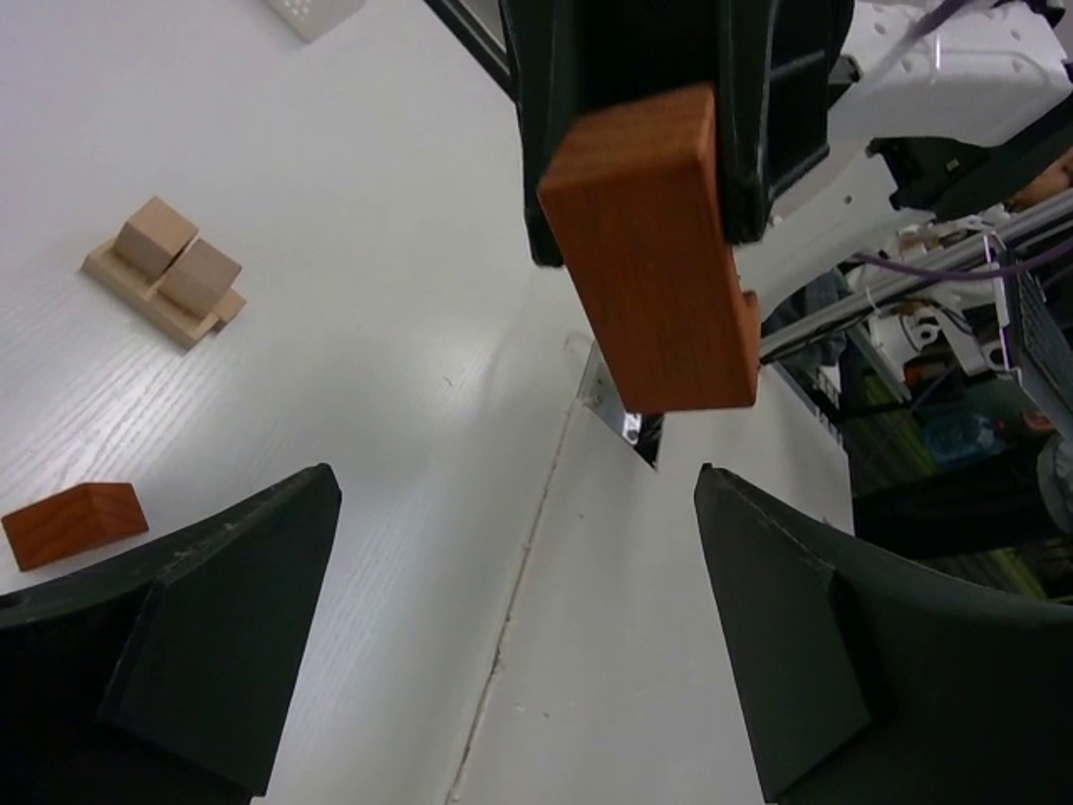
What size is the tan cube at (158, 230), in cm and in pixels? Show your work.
Real size ≈ 4.0 cm
Edge pixels: (134, 264), (174, 210)
Apparent size = √((174 - 134)² + (264 - 210)²) = 67 px
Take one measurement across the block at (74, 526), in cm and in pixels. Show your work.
Real size ≈ 3.0 cm
Edge pixels: (63, 491), (82, 550)
Apparent size = √((82 - 63)² + (550 - 491)²) = 62 px
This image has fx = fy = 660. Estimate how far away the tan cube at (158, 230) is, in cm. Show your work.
Depth = focal length × real size / apparent size = 660 × 4.0 / 67 = 39.4 cm
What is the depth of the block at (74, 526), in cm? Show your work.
Depth = focal length × real size / apparent size = 660 × 3.0 / 62 = 31.9 cm
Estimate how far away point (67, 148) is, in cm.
40.6
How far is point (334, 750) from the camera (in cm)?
38.2
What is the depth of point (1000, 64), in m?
0.342
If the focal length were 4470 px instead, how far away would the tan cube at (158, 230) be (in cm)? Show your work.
Depth = focal length × real size / apparent size = 4470 × 4.0 / 67 = 266.9 cm
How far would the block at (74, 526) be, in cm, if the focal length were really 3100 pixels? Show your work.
Depth = focal length × real size / apparent size = 3100 × 3.0 / 62 = 150.0 cm
